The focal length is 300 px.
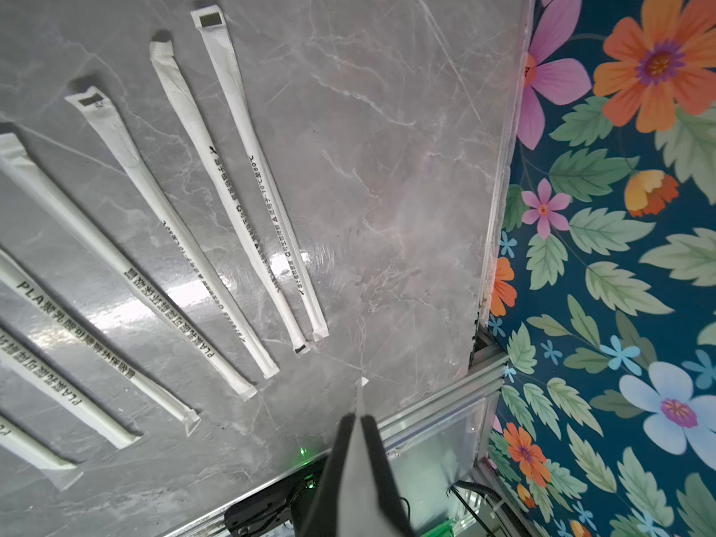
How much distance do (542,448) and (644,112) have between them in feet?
1.383

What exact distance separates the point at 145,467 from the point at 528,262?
0.457 meters

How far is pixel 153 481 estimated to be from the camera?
283 mm

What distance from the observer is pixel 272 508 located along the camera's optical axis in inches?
14.95

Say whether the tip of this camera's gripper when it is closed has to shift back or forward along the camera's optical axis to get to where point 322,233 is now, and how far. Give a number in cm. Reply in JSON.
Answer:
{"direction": "forward", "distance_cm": 14.4}

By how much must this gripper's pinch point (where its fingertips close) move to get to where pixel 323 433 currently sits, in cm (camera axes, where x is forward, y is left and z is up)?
(26.5, 3.9, -13.4)

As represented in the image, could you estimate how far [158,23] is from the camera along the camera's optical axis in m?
0.146

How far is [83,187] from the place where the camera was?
0.534 feet

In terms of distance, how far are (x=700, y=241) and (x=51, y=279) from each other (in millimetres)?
449

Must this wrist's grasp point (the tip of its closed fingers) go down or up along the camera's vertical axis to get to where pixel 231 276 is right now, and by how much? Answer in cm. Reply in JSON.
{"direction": "up", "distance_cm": 4.3}

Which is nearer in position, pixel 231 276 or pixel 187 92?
pixel 187 92

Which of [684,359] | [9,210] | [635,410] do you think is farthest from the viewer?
[635,410]

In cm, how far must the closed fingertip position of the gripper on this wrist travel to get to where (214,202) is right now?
16.3

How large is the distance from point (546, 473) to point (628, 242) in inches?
14.10

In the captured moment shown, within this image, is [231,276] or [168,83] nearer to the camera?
[168,83]

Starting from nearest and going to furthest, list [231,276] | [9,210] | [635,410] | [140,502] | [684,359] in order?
1. [9,210]
2. [231,276]
3. [684,359]
4. [140,502]
5. [635,410]

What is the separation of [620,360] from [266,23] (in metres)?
0.414

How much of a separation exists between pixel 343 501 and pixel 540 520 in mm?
631

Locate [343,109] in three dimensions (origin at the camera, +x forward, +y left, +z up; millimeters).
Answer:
(204, 10, 102)

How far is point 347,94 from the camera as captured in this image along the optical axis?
201 mm

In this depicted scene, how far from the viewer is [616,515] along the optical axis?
1.220 ft

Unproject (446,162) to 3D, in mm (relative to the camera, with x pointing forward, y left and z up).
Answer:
(260, -76, 86)

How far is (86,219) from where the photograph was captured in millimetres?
170

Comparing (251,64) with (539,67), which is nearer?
(251,64)

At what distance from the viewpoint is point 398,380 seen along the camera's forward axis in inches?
14.82

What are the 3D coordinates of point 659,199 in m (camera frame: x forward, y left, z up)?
(0.250, -0.244, 0.052)

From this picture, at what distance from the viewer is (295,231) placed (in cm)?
23.0
